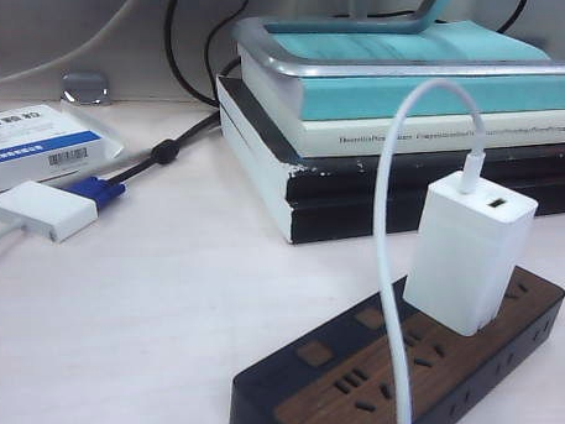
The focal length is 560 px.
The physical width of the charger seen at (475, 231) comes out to 4.6 cm.
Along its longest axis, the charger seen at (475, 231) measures 7.1 cm.
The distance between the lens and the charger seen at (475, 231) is 25.1 cm.
